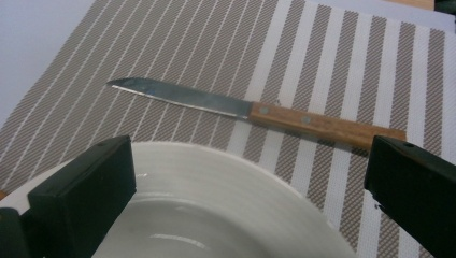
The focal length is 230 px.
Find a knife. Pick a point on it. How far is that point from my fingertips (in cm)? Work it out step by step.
Where the fingertips would meet: at (246, 142), depth: about 11.2 cm
Knife: at (332, 129), depth: about 14.5 cm
Ahead = object depth - fingertip depth = 14.5 - 11.2 = 3.3 cm
Right of the fingertips: about 5.7 cm
Down from the fingertips: about -0.6 cm
Total distance = sqrt(ahead^2 + right^2 + down^2) = sqrt(3.3^2 + 5.7^2 + (-0.6)^2) = 6.6 cm
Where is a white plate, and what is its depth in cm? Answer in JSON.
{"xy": [211, 208], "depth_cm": 11.5}
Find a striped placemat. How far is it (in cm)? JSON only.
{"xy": [305, 56], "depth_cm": 18.1}
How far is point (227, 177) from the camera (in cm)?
11.5
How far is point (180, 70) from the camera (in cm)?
17.7
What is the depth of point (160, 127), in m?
0.161
